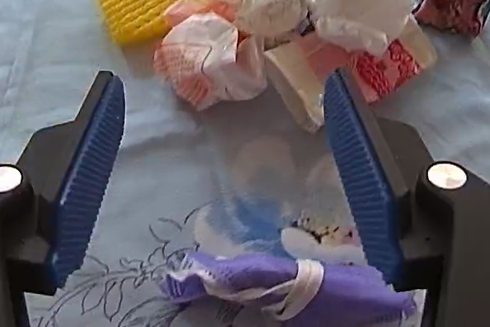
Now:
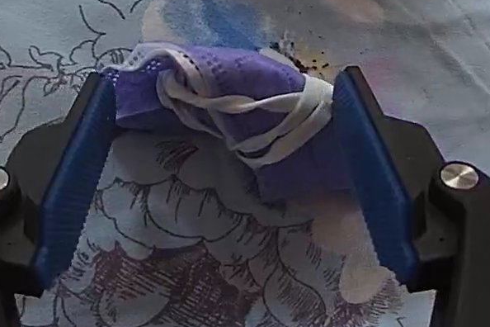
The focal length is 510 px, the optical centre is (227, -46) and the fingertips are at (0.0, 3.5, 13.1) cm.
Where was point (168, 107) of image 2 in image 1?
[211, 295]
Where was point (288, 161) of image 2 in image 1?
[300, 315]
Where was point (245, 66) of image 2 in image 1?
[251, 272]
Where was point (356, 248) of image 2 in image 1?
out of view
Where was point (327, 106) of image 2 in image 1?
[315, 282]
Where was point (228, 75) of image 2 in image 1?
[241, 280]
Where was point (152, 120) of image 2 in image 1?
[205, 298]
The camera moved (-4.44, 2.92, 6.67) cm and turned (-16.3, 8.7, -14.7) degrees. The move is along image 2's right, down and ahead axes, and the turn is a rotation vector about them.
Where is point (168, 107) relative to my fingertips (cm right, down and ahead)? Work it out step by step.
In image 1: (211, 295)
Lens distortion: too large to triangulate
Estimated depth ~ 13.1 cm
Right of the camera ~ -1.6 cm
Down from the camera ~ 4.1 cm
From the fingertips = (right, down, depth) - fingertips = (-1.6, 4.1, 13.1) - (0.0, 3.5, 13.1) = (-1.6, 0.6, 0.0) cm
Between the fingers? yes
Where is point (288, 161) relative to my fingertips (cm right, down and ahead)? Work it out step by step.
In image 1: (300, 315)
Lens distortion: large, but it mostly cancels out here
With the camera's turn undone = (300, 315) rotated by (16.3, -8.7, 14.7) degrees = (154, 127)
Parallax in x = 154 - 288 = -134 px
Pixels from centre = 154 - 227 = -73 px
Depth = (focal length * move right - pixels from centre * move ahead) / parallax = (510 * (-4.44) - (-73) * 6.67) / (-134) = (-2264.4 - (-486.91)) / (-134) = -1777.49 / (-134) = 13.3 cm
Right of the camera ~ 1.7 cm
Down from the camera ~ 5.7 cm
From the fingertips = (right, down, depth) - fingertips = (1.7, 5.7, 13.3) - (0.0, 3.5, 13.1) = (1.7, 2.2, 0.2) cm
Between the fingers? no
